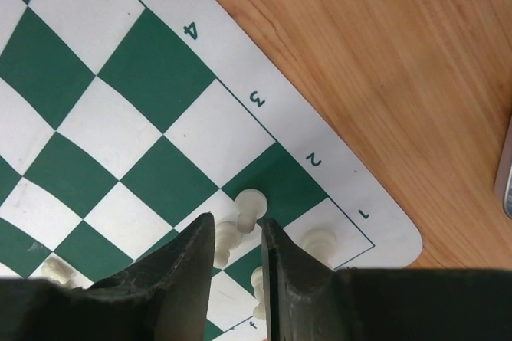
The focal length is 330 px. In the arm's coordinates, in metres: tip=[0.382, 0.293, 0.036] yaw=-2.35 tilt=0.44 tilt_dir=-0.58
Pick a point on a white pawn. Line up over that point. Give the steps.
White pawn: pixel (251, 204)
Spot straight below the gripper: (239, 209)
Error right in the picture ≈ 0.006 m
Error up in the picture ≈ 0.002 m
Picture right, in the arm's axes = (cos(yaw), sin(yaw)) = (cos(-2.35), sin(-2.35)) = (-0.703, -0.711)
Picture up, in the arm's axes = (-sin(yaw), cos(yaw)) = (0.711, -0.703)
Move = error right × picture right + error up × picture up = 0.006 × (-0.703, -0.711) + 0.002 × (0.711, -0.703) = (-0.003, -0.006) m
Target = tip + move = (0.382, 0.293) + (-0.003, -0.006) = (0.379, 0.287) m
Length of the move = √((-0.003)² + (-0.006)²) = 0.007 m
Lined up before the move (within 0.02 m)? 0.007 < 0.02, so yes
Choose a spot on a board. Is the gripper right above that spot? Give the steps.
Board: pixel (116, 111)
Spot straight below the gripper: (239, 209)
Error right in the picture ≈ -0.056 m
Error up in the picture ≈ 0.046 m
Picture right, in the arm's axes = (cos(yaw), sin(yaw)) = (cos(-2.35), sin(-2.35)) = (-0.703, -0.711)
Picture up, in the arm's axes = (-sin(yaw), cos(yaw)) = (0.711, -0.703)
Move = error right × picture right + error up × picture up = -0.056 × (-0.703, -0.711) + 0.046 × (0.711, -0.703) = (0.072, 0.007) m
Target = tip + move = (0.382, 0.293) + (0.072, 0.007) = (0.454, 0.300) m
Length of the move = √(0.072² + 0.007²) = 0.072 m
Lined up (within 0.02 m)? 0.072 ≥ 0.02, so no
